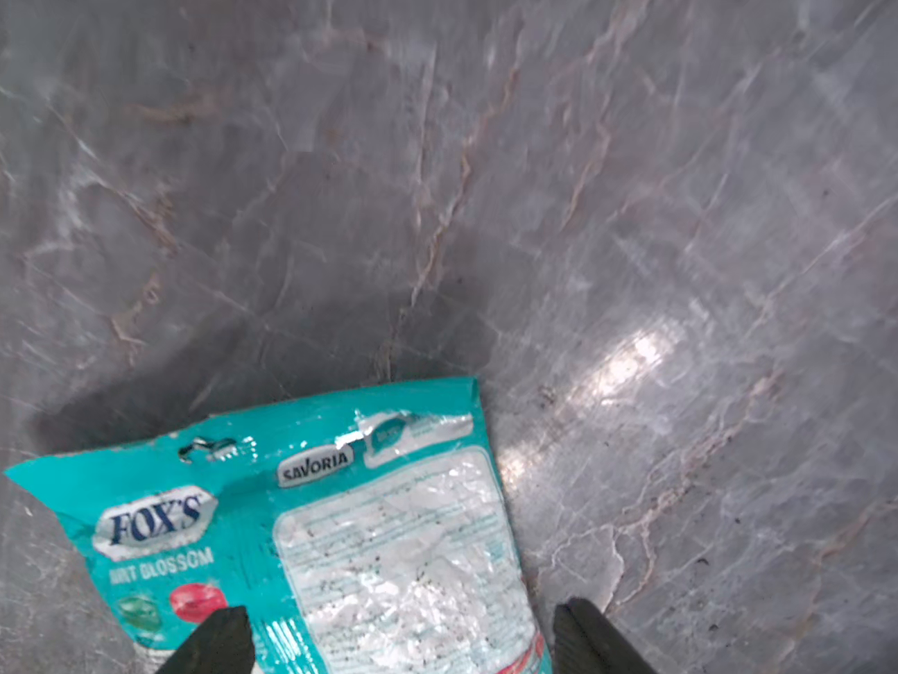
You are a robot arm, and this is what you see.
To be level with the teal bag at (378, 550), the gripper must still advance 27 millimeters.
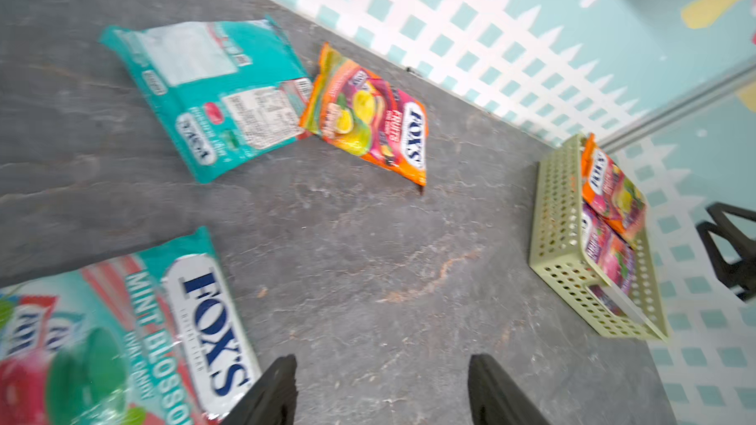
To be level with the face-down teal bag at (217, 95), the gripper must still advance 194 millimeters.
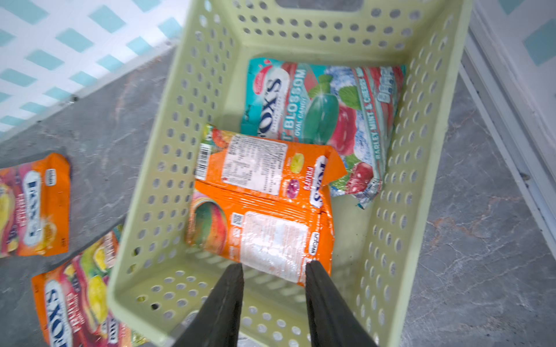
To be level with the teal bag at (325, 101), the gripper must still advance 138 millimeters.
